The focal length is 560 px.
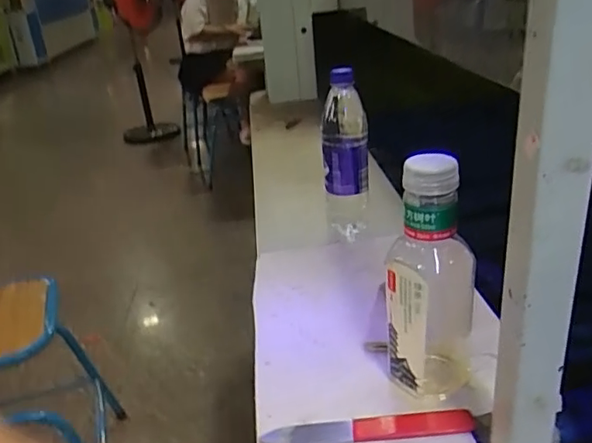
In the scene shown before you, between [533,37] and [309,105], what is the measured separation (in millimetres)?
1172

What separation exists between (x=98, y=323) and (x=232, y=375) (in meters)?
0.806

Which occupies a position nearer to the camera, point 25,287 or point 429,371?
point 429,371

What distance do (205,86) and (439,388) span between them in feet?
8.158

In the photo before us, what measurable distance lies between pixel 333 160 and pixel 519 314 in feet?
1.460

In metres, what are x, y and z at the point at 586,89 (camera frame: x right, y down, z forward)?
(0.143, -0.065, 0.273)

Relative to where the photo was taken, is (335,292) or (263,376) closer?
(263,376)

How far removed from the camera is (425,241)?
0.420 meters

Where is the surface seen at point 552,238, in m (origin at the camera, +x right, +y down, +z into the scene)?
(0.140, 0.010, 0.304)

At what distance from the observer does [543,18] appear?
26.8 centimetres

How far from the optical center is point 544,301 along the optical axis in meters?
0.321

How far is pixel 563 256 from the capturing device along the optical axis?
1.017ft

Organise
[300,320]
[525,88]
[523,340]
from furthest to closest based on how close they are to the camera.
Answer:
[300,320] > [523,340] > [525,88]

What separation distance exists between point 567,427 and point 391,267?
246 millimetres

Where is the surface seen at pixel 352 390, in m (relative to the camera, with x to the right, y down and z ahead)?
(0.050, 0.148, 0.485)

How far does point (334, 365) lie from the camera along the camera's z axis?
0.521 meters

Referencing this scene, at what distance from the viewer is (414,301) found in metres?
0.432

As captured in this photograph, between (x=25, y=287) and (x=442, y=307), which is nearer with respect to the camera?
(x=442, y=307)

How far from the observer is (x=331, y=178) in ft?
2.495

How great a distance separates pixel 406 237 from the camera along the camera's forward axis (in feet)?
1.409

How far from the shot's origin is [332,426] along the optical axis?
17.84 inches

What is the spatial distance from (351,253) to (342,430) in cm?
31.0

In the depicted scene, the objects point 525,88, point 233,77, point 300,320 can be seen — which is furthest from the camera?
point 233,77
